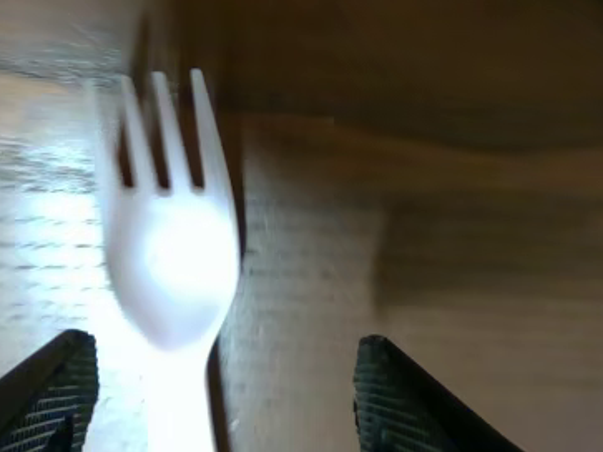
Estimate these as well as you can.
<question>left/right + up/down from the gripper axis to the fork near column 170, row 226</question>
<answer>The horizontal and vertical correction to target the fork near column 170, row 226 is 0 inches left and 1 inch up.</answer>
